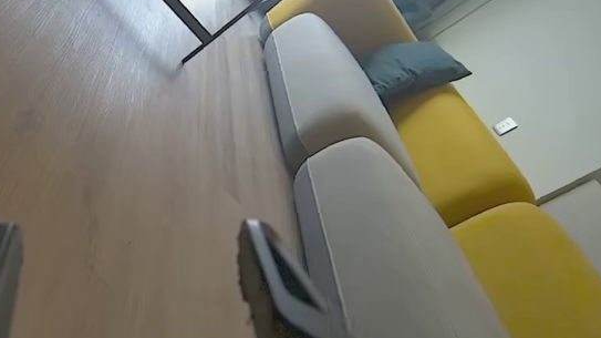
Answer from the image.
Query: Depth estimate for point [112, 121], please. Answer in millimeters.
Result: 1121mm.
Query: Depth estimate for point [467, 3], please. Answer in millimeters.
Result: 3660mm.
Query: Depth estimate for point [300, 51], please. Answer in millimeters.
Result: 2462mm.
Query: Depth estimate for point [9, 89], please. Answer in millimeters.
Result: 864mm.
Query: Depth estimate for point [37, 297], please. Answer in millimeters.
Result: 677mm.
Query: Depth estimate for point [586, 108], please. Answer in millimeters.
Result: 2639mm.
